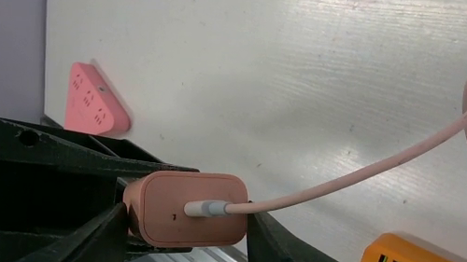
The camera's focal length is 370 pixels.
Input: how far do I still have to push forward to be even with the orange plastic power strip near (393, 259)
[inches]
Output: Roughly 1.7 inches.
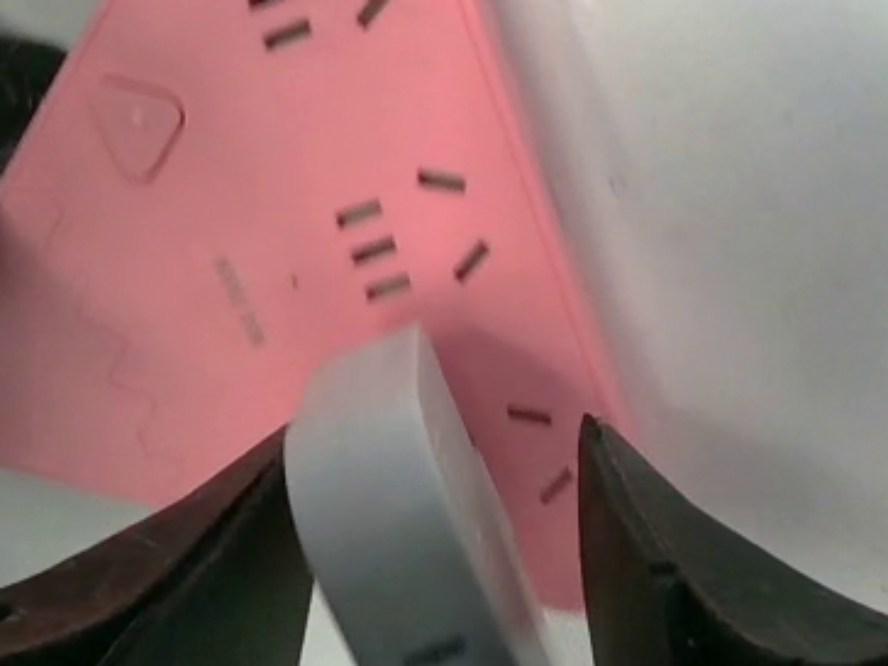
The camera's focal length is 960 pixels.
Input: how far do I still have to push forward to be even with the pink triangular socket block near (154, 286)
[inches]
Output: Roughly 0.9 inches.
